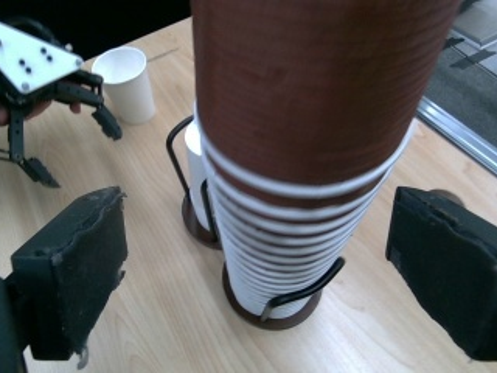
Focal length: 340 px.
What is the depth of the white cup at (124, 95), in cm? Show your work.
Real size ≈ 10.2 cm
Opposite edges: (116, 49), (129, 121)
Size in pixels = sqrt((129 - 116)^2 + (121 - 49)^2) = 73 px
Depth = focal length * real size / size in pixels = 340 * 10.2 / 73 = 47.5 cm
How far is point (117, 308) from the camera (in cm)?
36.9
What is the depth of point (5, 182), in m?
0.476
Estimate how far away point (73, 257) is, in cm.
6.9
